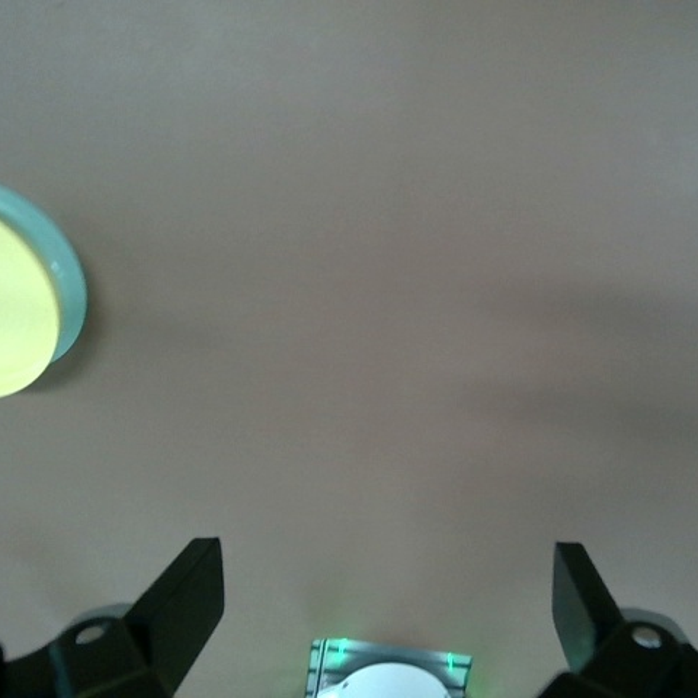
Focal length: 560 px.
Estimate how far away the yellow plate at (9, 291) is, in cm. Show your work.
Actual size ≈ 14.8 cm
Edge pixels: (10, 229), (10, 393)
Apparent size = 393 - 229 = 164 px
Depth = focal length × actual size / apparent size = 560 × 14.8 / 164 = 50.5 cm
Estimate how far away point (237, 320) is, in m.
0.532
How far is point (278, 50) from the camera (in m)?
0.453
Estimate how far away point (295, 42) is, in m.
0.451
